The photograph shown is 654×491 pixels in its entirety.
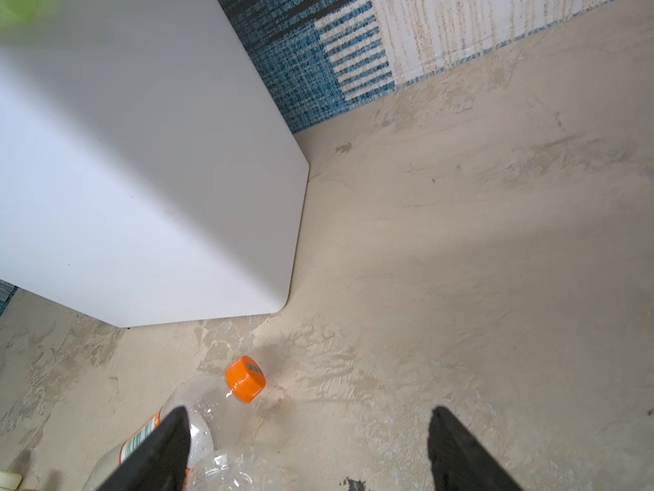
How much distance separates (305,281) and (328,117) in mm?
263

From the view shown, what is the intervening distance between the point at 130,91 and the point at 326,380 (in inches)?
9.12

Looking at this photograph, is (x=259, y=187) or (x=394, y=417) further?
(x=259, y=187)

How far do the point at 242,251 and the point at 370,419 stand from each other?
0.152 m

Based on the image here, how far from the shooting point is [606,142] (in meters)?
0.269

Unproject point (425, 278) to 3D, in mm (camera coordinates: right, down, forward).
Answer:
(80, 25, 275)

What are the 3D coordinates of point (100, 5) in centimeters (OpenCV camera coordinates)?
(-12.2, -12.1, 17.0)

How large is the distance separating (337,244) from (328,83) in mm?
233

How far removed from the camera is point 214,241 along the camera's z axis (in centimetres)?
23.7

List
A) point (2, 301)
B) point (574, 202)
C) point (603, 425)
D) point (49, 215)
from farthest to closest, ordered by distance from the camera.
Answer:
point (2, 301) → point (574, 202) → point (49, 215) → point (603, 425)

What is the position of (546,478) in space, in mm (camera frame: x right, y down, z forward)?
(119, 118, 185)

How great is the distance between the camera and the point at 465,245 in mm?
275

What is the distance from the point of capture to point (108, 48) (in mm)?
173

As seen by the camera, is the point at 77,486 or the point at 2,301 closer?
the point at 77,486

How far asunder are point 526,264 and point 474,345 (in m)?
0.069

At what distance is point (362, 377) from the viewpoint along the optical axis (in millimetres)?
255

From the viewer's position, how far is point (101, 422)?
1.143 ft

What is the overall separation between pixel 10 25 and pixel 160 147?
0.080 metres

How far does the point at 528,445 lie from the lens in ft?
0.641

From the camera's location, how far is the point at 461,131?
341 millimetres

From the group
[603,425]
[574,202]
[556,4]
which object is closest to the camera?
[603,425]

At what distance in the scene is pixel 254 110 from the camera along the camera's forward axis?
1.011 feet

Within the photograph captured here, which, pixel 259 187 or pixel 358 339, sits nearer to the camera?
pixel 358 339
